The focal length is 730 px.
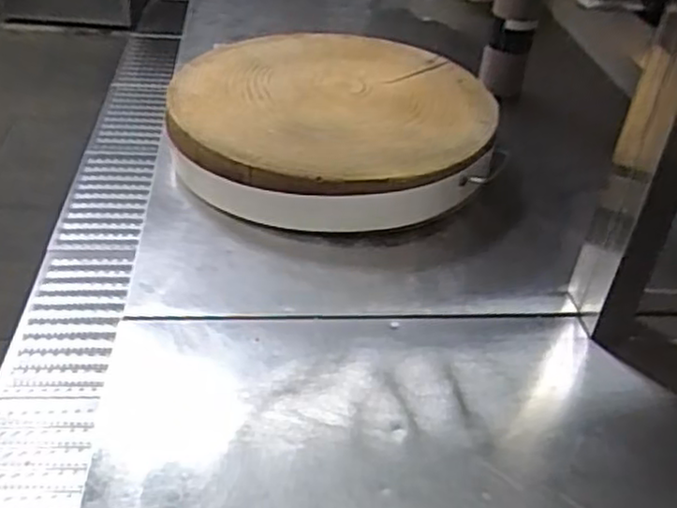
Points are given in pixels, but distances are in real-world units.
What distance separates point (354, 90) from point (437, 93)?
12.3 cm

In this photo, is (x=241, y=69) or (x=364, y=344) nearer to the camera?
(x=364, y=344)

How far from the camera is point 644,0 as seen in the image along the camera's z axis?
0.67 meters

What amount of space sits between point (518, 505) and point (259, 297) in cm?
34.1

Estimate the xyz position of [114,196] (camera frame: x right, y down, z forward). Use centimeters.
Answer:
(-75.0, -19.3, 242.4)

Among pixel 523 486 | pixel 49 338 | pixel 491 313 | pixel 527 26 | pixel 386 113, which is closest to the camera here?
pixel 523 486

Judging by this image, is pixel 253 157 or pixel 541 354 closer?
pixel 541 354

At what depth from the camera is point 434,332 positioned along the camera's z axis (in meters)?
0.78

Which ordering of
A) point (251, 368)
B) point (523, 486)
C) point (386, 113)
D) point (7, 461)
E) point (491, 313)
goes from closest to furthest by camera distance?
point (523, 486) → point (251, 368) → point (491, 313) → point (386, 113) → point (7, 461)

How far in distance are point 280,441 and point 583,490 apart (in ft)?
0.88

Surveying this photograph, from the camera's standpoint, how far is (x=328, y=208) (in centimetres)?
87.1

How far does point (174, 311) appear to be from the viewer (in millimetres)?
784

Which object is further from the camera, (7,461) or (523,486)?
(7,461)

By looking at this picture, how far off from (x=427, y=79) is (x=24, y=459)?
3.792 feet

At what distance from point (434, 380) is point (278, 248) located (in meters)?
0.26

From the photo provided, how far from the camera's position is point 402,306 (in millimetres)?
812

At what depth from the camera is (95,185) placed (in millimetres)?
2476

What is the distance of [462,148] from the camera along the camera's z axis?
925 millimetres

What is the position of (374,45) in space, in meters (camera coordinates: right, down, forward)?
(0.058, -0.338, 1.180)

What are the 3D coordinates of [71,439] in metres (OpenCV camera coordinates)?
(-0.589, 0.408, 1.595)

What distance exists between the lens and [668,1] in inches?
25.87

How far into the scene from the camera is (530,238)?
919mm

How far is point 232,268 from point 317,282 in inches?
3.87
